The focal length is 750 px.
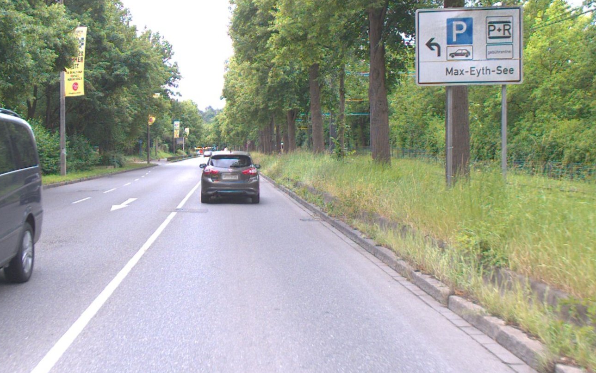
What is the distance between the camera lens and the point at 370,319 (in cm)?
697

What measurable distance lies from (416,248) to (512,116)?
1784 inches

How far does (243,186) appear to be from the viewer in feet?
69.9

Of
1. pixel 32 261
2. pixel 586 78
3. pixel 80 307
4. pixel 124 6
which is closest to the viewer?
pixel 80 307

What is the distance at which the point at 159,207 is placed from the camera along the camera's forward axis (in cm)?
2011

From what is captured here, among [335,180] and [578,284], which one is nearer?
[578,284]

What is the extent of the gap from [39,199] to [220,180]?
12.2 meters

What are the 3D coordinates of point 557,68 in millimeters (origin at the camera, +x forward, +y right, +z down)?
(51778, 17572, -7636)

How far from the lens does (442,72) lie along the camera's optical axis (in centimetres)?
1283

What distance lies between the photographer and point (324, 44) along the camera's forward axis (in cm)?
3344

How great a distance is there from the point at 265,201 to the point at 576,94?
29.5 meters

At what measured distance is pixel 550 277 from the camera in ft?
22.4

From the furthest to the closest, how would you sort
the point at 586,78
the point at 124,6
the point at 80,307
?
the point at 124,6 → the point at 586,78 → the point at 80,307

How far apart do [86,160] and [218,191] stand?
32.5 metres

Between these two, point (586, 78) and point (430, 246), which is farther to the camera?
point (586, 78)

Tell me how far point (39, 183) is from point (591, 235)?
6.24 m

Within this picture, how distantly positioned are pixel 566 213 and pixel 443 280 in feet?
5.53

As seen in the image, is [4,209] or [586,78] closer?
[4,209]

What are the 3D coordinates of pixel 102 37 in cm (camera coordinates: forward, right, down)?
(4535, -1214, -876)

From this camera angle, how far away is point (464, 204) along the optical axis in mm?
9294

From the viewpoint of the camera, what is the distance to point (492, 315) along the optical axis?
6.80 metres

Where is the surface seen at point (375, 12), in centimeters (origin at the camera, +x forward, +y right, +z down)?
(2363, 243, -525)

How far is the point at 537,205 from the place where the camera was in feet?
26.6
